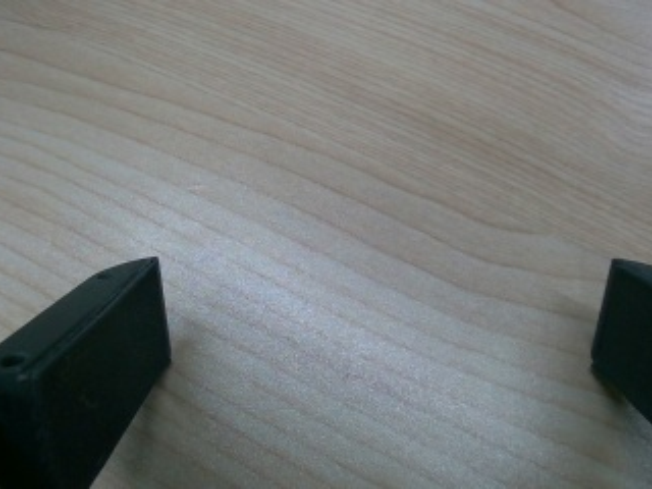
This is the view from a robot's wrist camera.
The distance from the camera to point [196, 357] is 9.7 centimetres.
The distance from the camera to point [29, 314] comes out to 10.2 centimetres.
The range from the camera to point [490, 94] is 12.7 centimetres.
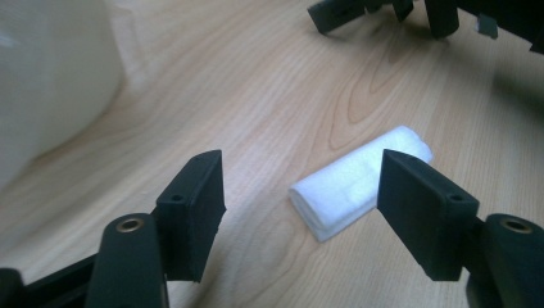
The distance from the camera to point [234, 76] is 18.5 centimetres.
The distance from the camera to point [95, 180] comes out to 12.9 centimetres.
The range from the camera to point [68, 153] is 13.4 centimetres.
